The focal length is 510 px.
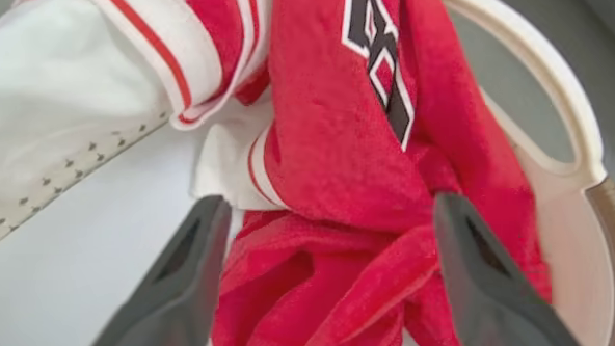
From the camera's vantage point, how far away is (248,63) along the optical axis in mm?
188

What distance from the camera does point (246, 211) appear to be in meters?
0.244

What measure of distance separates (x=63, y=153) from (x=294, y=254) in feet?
0.336

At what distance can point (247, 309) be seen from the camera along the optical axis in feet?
0.715

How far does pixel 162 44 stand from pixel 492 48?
0.296 meters

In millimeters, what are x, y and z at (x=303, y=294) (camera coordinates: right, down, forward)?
(-1, 52, 216)

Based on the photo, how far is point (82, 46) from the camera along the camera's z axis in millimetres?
163

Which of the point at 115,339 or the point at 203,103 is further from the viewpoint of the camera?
the point at 203,103

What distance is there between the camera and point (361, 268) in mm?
217

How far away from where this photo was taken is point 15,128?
0.166m

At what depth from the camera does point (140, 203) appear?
0.248m

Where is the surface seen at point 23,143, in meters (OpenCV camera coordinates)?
(-0.096, -0.010, 0.172)

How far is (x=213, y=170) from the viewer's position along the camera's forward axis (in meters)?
0.250

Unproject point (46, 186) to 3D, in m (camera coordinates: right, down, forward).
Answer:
(-0.117, 0.006, 0.227)

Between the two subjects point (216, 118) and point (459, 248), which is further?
point (216, 118)

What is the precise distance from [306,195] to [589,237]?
120 millimetres

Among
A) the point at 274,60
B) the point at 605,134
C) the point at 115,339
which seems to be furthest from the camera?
the point at 605,134

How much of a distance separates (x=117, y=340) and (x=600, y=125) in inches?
16.55

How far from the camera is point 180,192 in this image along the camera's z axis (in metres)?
0.252

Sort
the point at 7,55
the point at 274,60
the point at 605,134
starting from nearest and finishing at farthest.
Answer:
the point at 7,55
the point at 274,60
the point at 605,134

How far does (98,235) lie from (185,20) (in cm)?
12.5

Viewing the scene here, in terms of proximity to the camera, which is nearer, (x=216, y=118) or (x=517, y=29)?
(x=517, y=29)

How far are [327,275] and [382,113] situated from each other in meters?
0.075
